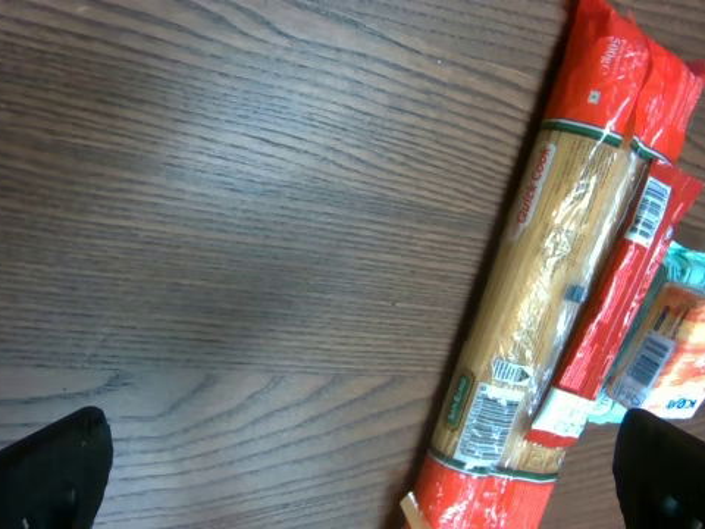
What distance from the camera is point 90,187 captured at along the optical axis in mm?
182

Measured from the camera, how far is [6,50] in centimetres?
16.4

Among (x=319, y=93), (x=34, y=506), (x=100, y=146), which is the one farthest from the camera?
(x=319, y=93)

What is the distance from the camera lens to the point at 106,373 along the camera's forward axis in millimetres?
201

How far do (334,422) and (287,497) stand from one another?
0.046 meters

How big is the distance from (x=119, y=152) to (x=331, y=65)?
0.306 feet

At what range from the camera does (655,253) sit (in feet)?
0.793

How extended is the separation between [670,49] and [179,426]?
33.2 cm

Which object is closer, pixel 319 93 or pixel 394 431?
pixel 319 93

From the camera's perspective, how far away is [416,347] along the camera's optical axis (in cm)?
25.4

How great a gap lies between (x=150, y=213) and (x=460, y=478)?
20.2cm

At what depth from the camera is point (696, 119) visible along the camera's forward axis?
29.0 centimetres

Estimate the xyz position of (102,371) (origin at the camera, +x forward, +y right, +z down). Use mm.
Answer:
(199, -105, 45)

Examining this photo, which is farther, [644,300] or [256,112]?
[644,300]

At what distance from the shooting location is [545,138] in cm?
23.6

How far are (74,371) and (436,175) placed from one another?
18.3 centimetres

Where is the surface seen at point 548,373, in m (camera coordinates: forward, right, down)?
(0.247, 0.102, 0.057)

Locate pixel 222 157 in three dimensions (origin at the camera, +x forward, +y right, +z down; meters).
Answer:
(0.197, -0.054, -0.044)

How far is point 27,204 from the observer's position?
176 mm

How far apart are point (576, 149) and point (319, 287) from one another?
0.140 m

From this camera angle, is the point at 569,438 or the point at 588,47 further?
the point at 569,438

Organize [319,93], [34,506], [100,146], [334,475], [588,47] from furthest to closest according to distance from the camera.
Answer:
[334,475]
[588,47]
[319,93]
[100,146]
[34,506]

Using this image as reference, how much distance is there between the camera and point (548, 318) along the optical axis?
24.0cm
